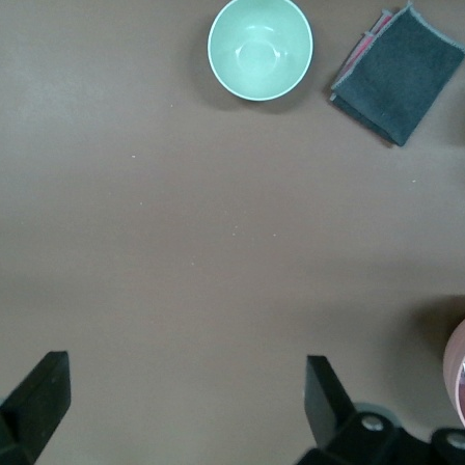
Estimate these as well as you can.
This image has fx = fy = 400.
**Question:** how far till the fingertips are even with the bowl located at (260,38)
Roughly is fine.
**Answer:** 357 millimeters

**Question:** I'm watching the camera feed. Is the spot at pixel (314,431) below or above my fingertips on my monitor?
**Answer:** below

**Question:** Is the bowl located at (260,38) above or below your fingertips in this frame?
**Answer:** above

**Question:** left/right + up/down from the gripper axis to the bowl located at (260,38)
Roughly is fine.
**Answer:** right by 66 millimeters; up by 239 millimeters

